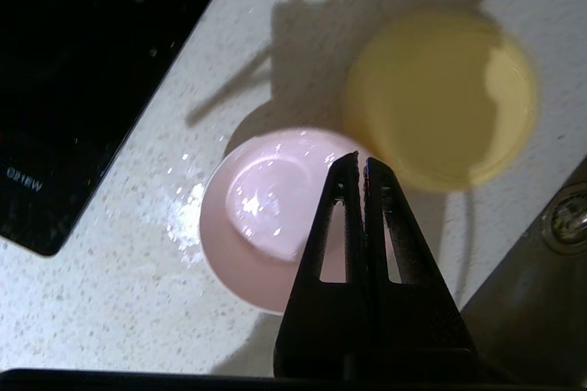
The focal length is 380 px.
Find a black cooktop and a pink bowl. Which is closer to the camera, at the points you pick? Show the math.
Black cooktop: pixel (64, 38), depth ~ 22.4 cm
Pink bowl: pixel (264, 187), depth ~ 26.3 cm
Compare the depths: 22.4 < 26.3
Closer to the camera: black cooktop
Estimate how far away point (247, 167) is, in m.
0.26
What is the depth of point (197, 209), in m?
0.27
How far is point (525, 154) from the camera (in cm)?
29.4
